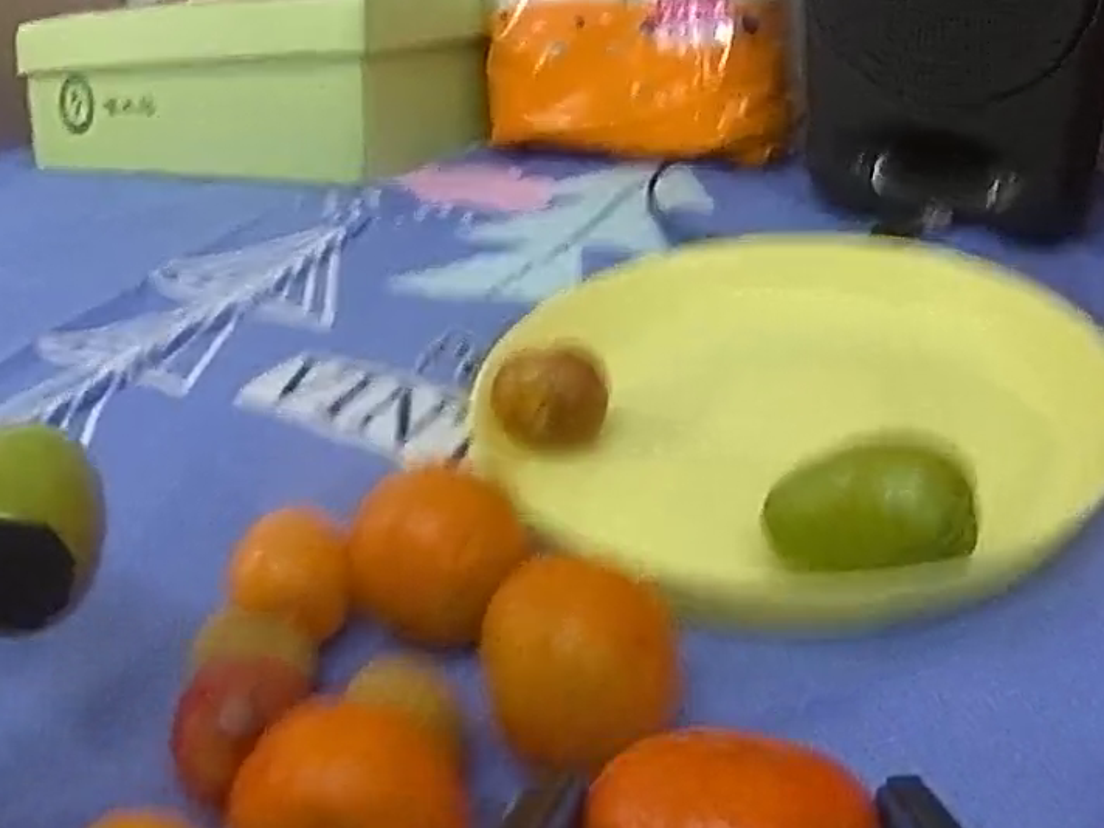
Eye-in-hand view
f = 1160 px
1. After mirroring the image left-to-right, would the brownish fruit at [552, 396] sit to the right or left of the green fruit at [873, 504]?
right
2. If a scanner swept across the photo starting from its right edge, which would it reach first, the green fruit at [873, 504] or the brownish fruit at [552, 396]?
the green fruit
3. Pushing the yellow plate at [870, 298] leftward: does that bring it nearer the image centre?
yes
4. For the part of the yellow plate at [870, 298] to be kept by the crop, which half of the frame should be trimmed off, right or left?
left
